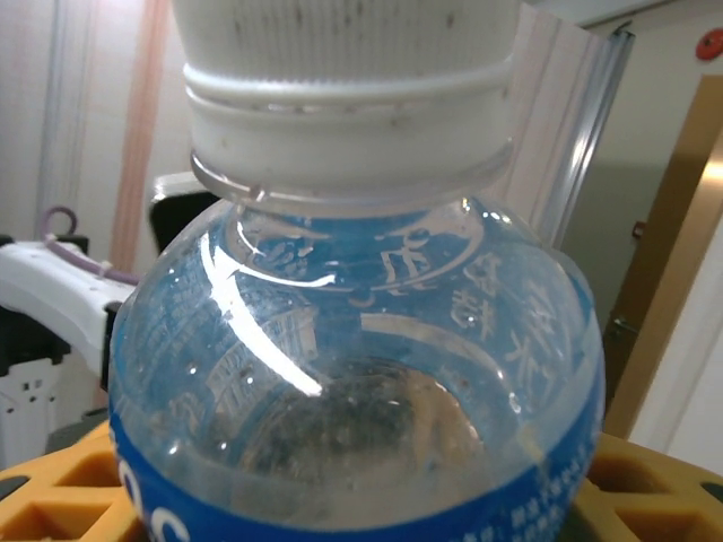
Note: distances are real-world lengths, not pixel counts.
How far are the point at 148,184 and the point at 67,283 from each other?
385 mm

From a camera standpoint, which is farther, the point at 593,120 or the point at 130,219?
the point at 593,120

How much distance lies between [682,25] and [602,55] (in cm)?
195.6

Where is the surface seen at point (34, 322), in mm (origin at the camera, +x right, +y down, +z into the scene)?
(-304, 51, 413)

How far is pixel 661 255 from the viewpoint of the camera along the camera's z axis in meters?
1.890

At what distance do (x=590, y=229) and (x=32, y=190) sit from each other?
2.725 meters

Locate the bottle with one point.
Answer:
(350, 384)

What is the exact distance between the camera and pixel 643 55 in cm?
239.1

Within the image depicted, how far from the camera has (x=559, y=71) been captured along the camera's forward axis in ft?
2.698

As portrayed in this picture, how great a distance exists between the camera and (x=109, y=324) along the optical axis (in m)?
0.289

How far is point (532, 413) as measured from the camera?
54 millimetres

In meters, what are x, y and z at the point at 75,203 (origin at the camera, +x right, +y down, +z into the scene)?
(-0.424, -0.096, 0.660)

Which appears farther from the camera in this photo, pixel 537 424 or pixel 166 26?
pixel 166 26

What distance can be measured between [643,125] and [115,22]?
260.0 cm

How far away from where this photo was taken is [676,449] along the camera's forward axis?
693mm

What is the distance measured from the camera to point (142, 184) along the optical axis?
679 millimetres

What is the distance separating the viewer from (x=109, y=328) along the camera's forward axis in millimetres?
289
